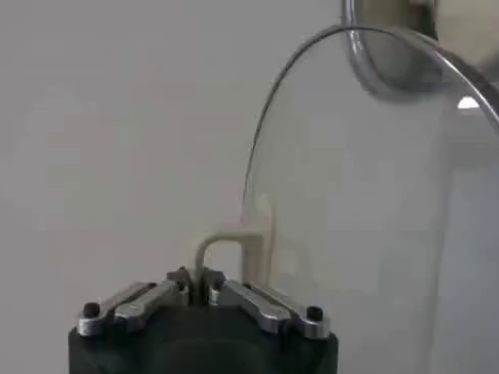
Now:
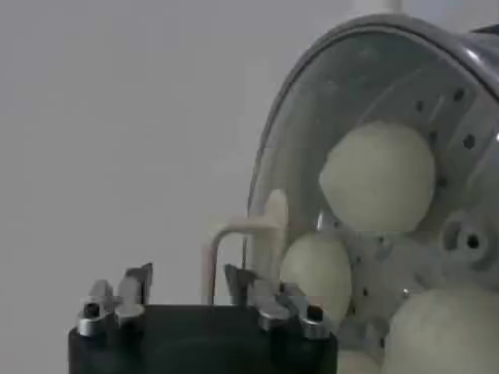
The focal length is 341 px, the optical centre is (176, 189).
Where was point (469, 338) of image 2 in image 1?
out of view
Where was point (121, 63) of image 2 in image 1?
out of view
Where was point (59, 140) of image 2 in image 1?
out of view
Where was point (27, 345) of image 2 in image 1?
[111, 176]
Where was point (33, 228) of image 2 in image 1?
[110, 52]
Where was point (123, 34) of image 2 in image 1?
out of view
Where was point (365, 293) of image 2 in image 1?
out of view
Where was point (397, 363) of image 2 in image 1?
out of view
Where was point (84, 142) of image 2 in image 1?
out of view
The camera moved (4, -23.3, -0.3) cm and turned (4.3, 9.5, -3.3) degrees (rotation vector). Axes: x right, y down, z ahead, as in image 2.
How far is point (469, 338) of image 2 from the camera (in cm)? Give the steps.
Match in image 1: out of view, so can't triangulate
Estimated depth ≈ 13.6 cm
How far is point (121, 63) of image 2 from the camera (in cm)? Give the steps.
Match in image 1: out of view, so can't triangulate
Estimated depth ≈ 45.7 cm
